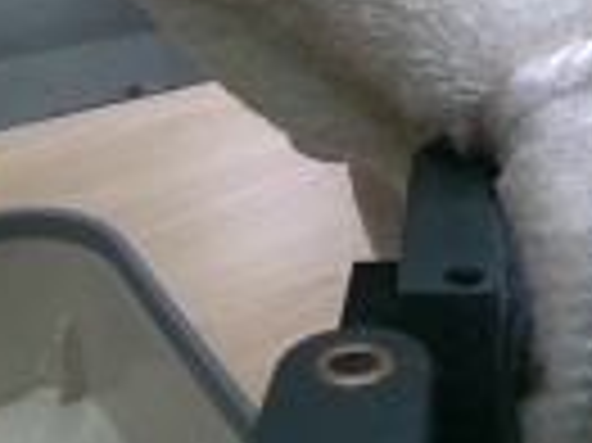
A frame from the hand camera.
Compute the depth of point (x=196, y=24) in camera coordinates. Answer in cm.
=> 12.2
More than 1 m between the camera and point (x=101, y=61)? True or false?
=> true
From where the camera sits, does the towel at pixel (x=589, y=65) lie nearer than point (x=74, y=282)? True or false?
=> true
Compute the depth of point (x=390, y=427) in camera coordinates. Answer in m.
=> 0.064
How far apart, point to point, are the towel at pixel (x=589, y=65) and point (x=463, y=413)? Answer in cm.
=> 3.9
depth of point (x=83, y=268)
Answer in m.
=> 0.380
